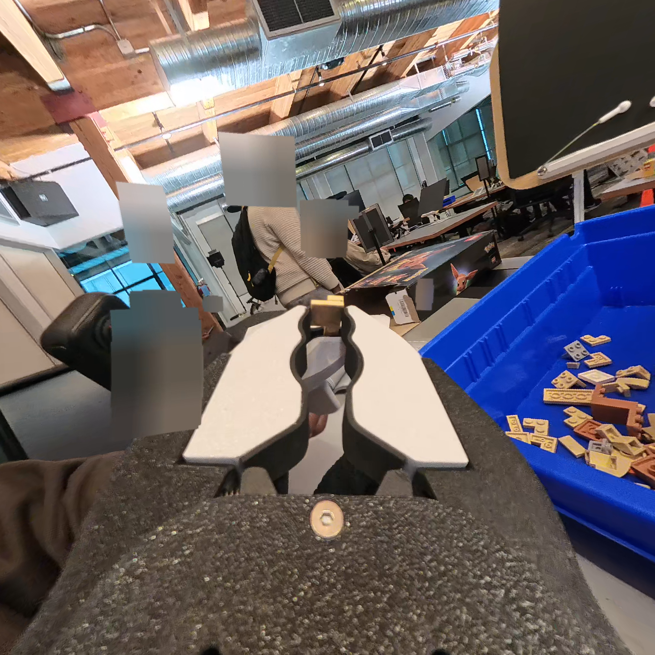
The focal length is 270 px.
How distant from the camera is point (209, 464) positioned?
2.44 inches

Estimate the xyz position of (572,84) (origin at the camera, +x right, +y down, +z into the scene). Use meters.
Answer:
(0.320, -0.317, 0.359)

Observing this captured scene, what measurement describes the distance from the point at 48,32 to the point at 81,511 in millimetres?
3775

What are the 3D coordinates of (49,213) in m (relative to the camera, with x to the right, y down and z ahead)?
(-3.315, -1.359, 3.283)

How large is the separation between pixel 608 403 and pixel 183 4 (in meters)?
3.699

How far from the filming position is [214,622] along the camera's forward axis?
3.9 centimetres

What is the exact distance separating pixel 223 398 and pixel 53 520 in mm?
355

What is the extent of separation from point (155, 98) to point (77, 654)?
372.0 centimetres

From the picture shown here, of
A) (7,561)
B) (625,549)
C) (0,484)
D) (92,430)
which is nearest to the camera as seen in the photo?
(625,549)

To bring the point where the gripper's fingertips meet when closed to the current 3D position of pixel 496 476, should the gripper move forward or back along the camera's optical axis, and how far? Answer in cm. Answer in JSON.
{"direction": "back", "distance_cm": 8.3}

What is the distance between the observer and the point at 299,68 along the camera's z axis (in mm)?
2620

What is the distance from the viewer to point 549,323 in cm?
27.0

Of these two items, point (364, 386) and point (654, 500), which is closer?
point (364, 386)

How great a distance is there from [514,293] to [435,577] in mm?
268

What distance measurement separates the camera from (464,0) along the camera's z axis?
110.94 inches

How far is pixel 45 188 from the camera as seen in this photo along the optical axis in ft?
10.905

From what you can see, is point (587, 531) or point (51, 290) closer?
point (587, 531)

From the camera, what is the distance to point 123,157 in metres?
3.406

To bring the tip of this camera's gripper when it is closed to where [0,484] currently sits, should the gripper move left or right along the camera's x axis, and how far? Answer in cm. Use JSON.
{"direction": "left", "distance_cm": 33.6}

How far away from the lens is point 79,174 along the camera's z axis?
3.549m

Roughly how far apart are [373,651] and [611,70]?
56.1 centimetres

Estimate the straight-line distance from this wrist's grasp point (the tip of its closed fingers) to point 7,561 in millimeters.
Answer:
371

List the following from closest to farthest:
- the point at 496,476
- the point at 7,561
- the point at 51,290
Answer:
the point at 496,476
the point at 7,561
the point at 51,290

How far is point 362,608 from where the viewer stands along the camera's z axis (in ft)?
0.132

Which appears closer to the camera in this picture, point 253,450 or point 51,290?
point 253,450

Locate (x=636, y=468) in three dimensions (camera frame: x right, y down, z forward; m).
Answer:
(0.180, 0.082, 0.160)

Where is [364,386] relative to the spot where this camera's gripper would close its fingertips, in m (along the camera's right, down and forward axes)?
(0.012, 0.026, -0.061)
